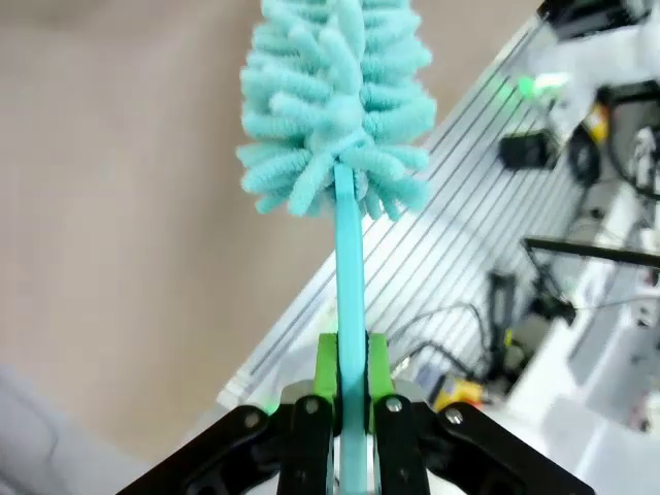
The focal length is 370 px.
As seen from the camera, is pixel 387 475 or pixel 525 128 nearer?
pixel 387 475

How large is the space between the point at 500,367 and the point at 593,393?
34.8 centimetres

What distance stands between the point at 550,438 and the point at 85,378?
707 mm

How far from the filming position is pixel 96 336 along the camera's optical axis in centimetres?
33.8

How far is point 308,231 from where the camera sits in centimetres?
41.3

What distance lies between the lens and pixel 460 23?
450 mm

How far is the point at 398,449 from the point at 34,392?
44.0cm

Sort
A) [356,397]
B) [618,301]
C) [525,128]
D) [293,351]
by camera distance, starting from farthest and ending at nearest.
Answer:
[618,301] > [525,128] > [293,351] > [356,397]

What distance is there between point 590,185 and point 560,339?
430 millimetres

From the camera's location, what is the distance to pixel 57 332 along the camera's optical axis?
1.051 feet

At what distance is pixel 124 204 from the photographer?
0.34 meters

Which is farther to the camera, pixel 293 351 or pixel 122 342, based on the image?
pixel 293 351

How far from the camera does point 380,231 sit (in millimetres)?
605

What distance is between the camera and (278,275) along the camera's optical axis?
1.335ft

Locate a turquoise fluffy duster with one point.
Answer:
(336,104)

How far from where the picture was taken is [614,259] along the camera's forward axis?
433mm

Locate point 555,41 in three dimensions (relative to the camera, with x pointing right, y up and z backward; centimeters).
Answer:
(56.4, 53.3, -71.2)

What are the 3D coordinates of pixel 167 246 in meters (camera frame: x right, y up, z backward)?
(-0.167, 0.007, -0.358)
